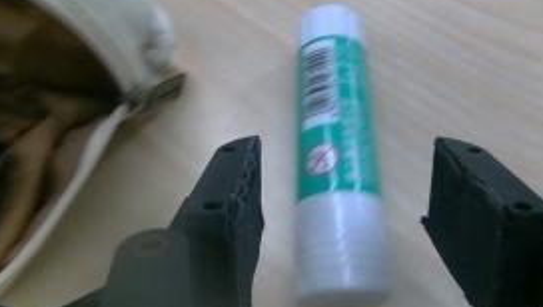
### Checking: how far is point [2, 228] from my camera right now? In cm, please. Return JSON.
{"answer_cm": 12.3}

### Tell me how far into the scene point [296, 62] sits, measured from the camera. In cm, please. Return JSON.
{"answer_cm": 17.3}

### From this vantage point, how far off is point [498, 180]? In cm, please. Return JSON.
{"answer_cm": 7.6}

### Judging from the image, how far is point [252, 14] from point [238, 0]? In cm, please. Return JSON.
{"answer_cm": 1.1}

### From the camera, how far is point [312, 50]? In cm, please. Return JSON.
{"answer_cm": 15.1}

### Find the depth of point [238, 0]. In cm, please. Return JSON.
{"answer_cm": 19.3}

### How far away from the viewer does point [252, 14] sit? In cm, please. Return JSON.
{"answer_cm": 18.8}

